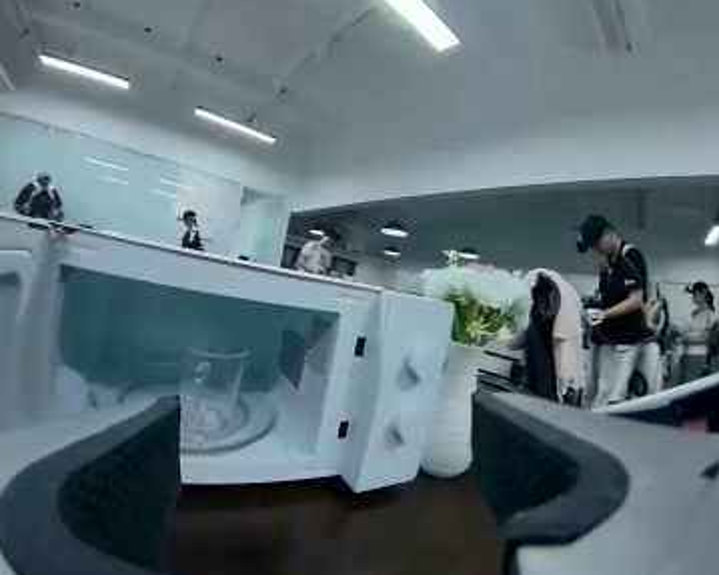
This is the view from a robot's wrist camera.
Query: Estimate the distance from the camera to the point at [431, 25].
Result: about 5.4 ft
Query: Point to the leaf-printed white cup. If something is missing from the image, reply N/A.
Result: N/A
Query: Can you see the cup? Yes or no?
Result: yes
